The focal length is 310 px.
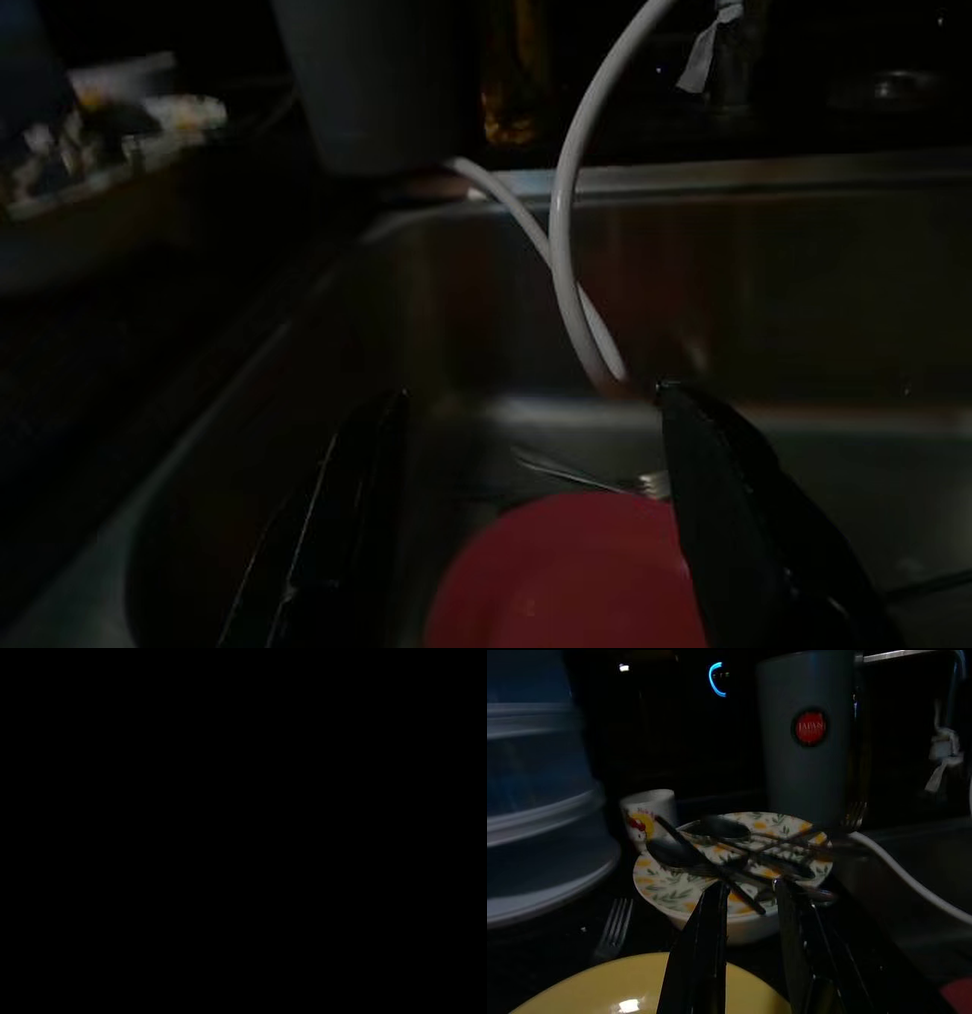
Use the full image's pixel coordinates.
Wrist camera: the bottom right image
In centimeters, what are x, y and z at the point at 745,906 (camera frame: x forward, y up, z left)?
(22.5, -5.5, -1.0)

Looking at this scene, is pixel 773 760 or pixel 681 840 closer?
pixel 681 840

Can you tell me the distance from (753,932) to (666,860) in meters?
0.112

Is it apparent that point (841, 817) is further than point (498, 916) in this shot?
Yes

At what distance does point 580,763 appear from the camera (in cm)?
43.8

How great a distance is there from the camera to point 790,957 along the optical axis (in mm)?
85

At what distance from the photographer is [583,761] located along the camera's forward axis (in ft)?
1.444

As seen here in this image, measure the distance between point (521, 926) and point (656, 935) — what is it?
0.532 feet

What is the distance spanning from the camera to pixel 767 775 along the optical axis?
0.441 m

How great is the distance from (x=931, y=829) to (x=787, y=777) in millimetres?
253

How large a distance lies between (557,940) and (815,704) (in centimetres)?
38.0

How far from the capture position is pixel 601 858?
1.356ft

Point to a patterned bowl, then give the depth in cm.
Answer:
[746,928], 22.9 cm

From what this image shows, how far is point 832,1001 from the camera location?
6.4 centimetres

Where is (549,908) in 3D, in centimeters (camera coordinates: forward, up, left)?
(34.4, -8.7, 20.6)

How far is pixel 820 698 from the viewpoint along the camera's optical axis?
36.2 centimetres

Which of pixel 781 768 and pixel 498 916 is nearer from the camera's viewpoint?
pixel 498 916

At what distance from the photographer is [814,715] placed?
1.207 ft
